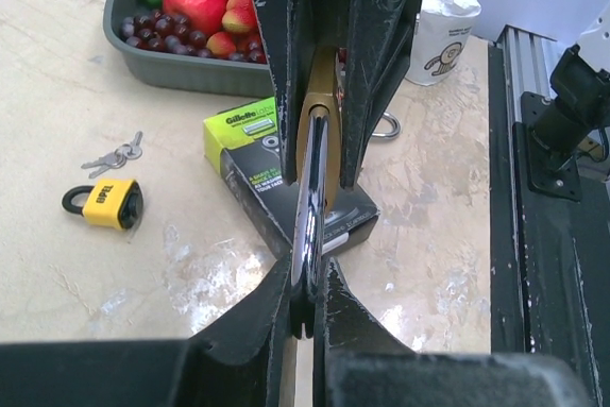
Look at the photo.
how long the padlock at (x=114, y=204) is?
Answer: 7.2 centimeters.
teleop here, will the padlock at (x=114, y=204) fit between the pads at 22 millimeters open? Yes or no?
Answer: No.
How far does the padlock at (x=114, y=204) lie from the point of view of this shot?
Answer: 37.5 centimeters.
